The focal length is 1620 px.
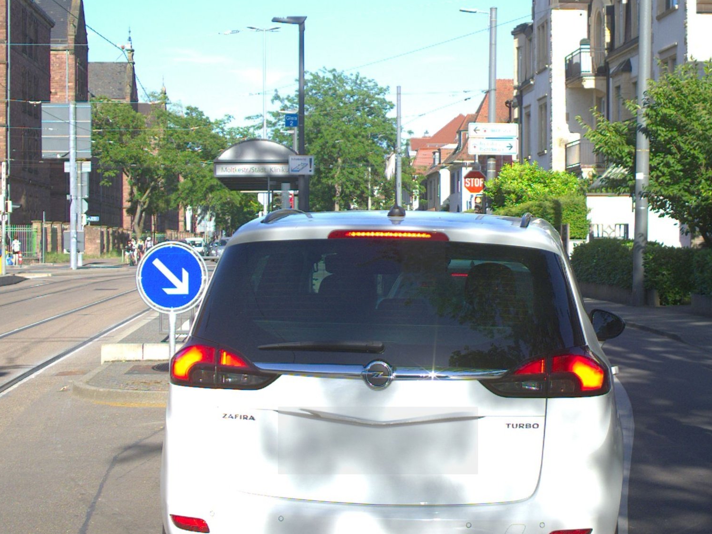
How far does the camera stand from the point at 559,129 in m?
69.1

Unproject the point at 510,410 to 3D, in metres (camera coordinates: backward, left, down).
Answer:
(-5.76, -0.55, 0.51)

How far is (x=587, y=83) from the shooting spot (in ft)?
216

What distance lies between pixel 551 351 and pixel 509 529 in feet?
2.18

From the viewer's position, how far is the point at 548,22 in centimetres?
7106

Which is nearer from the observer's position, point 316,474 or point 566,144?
point 316,474

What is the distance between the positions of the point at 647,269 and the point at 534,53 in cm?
4160

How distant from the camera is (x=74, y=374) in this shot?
18.0 m

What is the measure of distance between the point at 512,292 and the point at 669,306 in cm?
2868

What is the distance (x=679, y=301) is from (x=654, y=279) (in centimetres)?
70

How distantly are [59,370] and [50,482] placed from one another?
27.3 feet

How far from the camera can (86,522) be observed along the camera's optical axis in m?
8.74

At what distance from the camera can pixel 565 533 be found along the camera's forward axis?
5.77 meters

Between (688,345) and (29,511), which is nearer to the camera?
(29,511)

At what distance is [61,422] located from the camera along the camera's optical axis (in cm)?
1325

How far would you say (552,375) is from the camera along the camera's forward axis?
5.88 metres

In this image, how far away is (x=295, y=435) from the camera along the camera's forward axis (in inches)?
231

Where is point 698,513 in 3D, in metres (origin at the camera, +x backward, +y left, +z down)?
(-9.43, -2.00, 1.43)

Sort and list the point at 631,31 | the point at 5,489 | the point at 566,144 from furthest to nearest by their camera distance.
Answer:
the point at 566,144 > the point at 631,31 > the point at 5,489

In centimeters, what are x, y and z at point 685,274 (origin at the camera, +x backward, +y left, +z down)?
(-3400, -692, 16)

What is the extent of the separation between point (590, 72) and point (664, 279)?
3159 cm

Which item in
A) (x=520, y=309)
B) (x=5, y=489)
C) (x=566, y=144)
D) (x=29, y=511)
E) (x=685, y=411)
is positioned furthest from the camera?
(x=566, y=144)

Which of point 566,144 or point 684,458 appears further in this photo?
point 566,144
